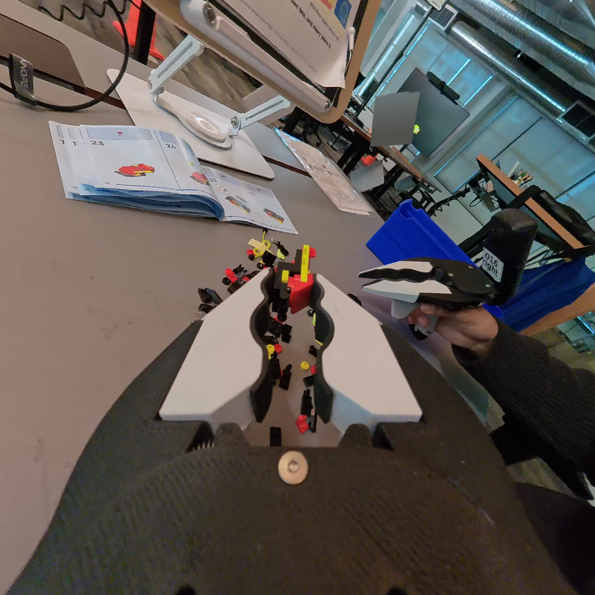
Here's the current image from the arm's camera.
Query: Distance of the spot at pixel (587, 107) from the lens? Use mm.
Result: ~4082 mm.
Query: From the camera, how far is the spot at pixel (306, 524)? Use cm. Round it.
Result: ~4 cm.
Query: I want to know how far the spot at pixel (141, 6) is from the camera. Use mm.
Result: ~1282 mm.
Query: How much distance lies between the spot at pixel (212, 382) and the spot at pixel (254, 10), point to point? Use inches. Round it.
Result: ~14 in.
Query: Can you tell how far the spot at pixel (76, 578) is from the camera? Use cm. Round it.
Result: ~4 cm.
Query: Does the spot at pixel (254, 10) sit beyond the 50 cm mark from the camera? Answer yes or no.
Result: No.
